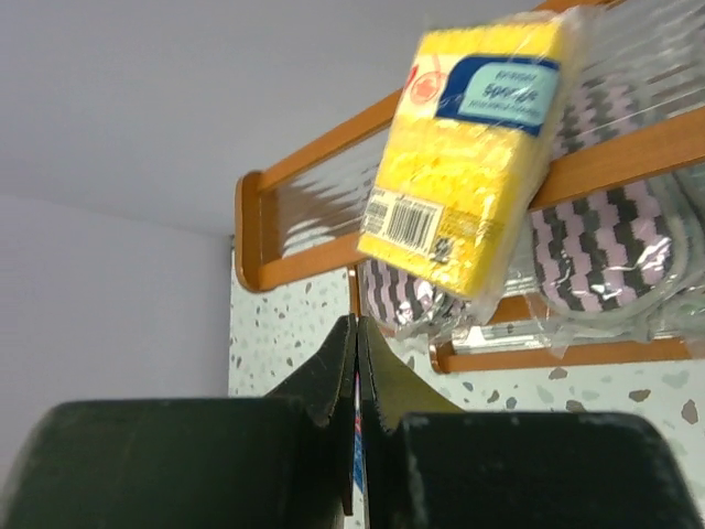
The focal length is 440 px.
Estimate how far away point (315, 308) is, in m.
0.751
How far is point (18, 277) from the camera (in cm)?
72.3
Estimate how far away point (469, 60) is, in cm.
20.0
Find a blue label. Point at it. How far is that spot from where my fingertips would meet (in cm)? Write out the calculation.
Where the fingertips would meet: at (357, 323), depth ≈ 14.9 cm
Blue label: at (508, 93), depth ≈ 18.5 cm
Forward = object depth - fingertip depth = 18.5 - 14.9 = 3.6 cm
Right of the fingertips ≈ 6.5 cm
Down from the fingertips ≈ -9.5 cm
Distance = √(forward² + right² + down²) = √(3.6² + 6.5² + (-9.5)²) = 12.1 cm
